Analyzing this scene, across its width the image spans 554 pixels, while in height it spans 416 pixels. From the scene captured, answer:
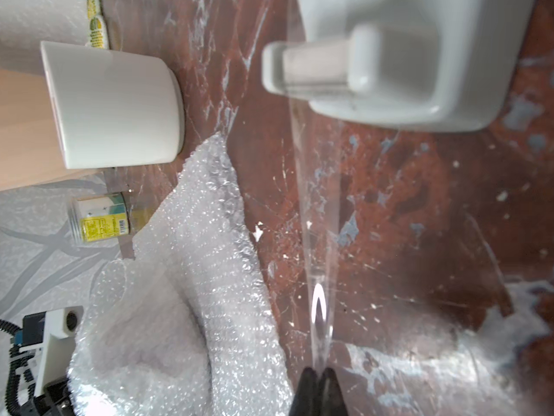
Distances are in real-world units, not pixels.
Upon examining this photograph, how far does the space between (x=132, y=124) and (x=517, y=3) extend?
23.8cm

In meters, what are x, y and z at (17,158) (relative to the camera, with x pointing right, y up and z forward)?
(-0.417, 0.074, 0.537)

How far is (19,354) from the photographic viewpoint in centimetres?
35.8

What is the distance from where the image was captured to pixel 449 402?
91 millimetres

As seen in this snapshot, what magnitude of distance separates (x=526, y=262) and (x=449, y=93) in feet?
0.156

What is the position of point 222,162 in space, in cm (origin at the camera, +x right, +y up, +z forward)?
(-3.6, 2.9, 20.8)

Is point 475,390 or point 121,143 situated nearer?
point 475,390

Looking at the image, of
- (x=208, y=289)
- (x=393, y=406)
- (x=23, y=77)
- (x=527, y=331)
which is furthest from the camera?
(x=23, y=77)

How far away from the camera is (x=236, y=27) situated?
0.553 ft

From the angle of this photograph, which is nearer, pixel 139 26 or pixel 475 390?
pixel 475 390

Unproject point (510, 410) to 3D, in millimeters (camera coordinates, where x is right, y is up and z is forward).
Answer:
(69, -55, 76)

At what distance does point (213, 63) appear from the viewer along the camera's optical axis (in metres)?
0.199

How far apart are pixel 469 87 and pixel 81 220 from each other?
2.041 ft

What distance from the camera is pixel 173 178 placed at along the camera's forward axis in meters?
0.314

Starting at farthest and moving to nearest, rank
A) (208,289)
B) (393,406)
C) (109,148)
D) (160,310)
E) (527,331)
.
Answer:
(160,310) → (208,289) → (109,148) → (393,406) → (527,331)

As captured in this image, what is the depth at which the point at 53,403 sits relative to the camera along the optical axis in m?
0.300

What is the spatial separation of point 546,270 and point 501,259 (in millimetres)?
10

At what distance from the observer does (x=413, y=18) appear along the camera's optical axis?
2.28 inches

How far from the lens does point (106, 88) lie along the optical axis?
0.222 m

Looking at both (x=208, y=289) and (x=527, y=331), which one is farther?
(x=208, y=289)

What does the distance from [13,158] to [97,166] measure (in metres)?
0.402

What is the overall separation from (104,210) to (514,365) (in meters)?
0.625

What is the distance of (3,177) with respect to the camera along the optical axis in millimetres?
543
